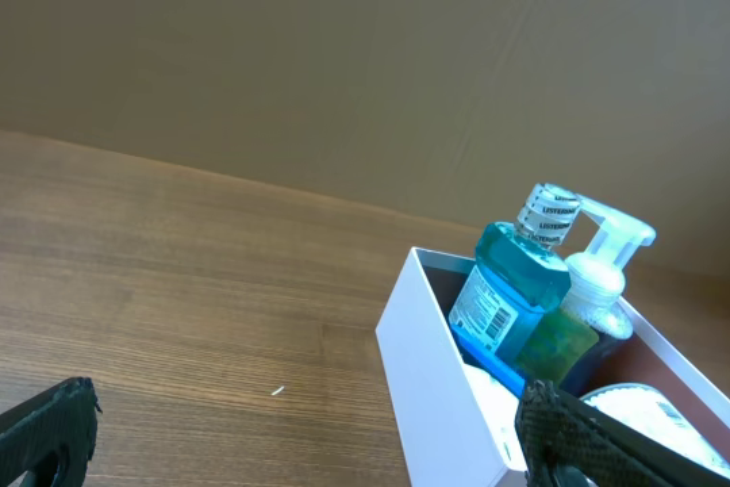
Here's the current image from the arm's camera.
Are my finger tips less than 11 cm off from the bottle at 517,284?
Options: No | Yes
No
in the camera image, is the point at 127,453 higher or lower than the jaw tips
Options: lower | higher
lower
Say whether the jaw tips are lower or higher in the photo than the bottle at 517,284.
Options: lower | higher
lower
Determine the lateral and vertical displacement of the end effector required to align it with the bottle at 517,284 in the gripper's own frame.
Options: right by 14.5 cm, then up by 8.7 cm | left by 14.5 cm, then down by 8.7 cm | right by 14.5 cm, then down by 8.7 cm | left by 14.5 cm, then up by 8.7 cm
right by 14.5 cm, then down by 8.7 cm
